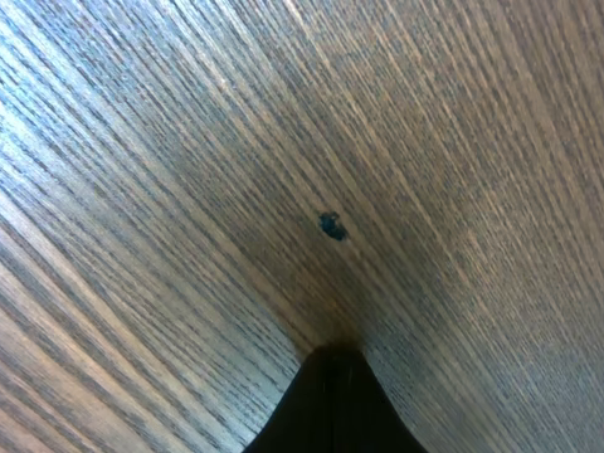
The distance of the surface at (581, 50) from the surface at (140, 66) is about 83 millimeters.
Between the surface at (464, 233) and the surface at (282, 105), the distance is 47 millimeters.
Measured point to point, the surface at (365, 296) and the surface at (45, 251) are 65 millimeters apart.
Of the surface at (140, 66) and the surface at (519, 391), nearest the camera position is the surface at (140, 66).
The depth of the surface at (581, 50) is 75 millimeters.
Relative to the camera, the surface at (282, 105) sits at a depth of 76 millimeters.
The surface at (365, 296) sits 91 millimeters from the camera.
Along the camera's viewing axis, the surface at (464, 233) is 87 millimeters out.
